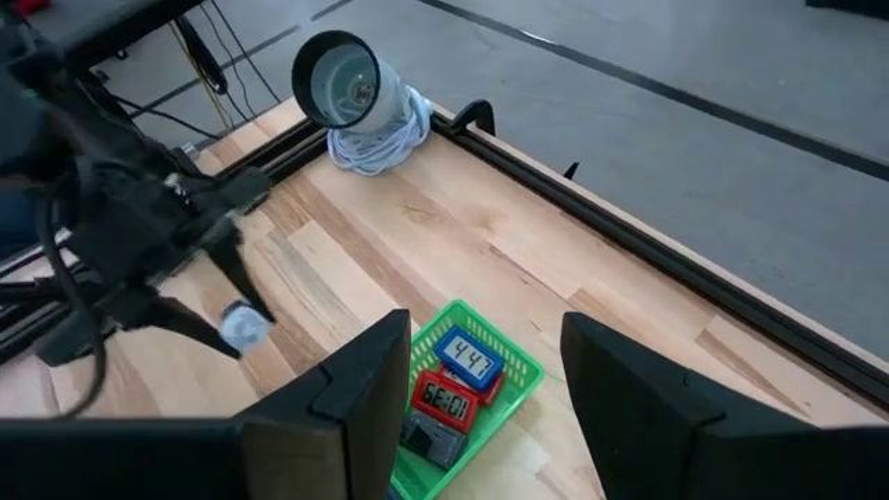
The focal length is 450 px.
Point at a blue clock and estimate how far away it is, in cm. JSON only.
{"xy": [470, 359], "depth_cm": 43.1}
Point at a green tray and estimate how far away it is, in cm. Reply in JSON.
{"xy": [421, 478], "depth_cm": 40.0}
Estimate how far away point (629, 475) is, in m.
0.075
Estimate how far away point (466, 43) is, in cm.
254.0
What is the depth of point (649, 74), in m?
2.130
